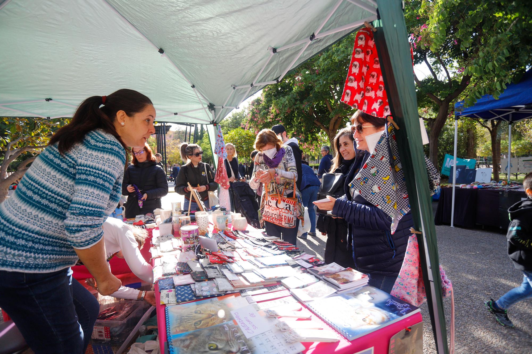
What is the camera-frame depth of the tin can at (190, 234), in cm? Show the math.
Edge pixels: (189, 225), (189, 244)
Actual size across the line of sight ≈ 14.7 cm
Size in pixels = 244 - 225 = 19 px
Focal length ≈ 270 px
Distance from the camera = focal length * actual size / size in pixels = 270 * 14.7 / 19 = 208.9 cm
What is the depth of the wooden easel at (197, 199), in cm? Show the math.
Edge pixels: (188, 182), (188, 215)
Actual size across the line of sight ≈ 33.9 cm
Size in pixels = 215 - 182 = 33 px
Distance from the camera = focal length * actual size / size in pixels = 270 * 33.9 / 33 = 277.4 cm
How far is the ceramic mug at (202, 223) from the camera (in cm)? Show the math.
Edge pixels: (201, 211), (203, 235)
Actual size across the line of sight ≈ 21.5 cm
Size in pixels = sqrt((203 - 201)^2 + (235 - 211)^2) = 24 px
Distance from the camera = focal length * actual size / size in pixels = 270 * 21.5 / 24 = 241.9 cm
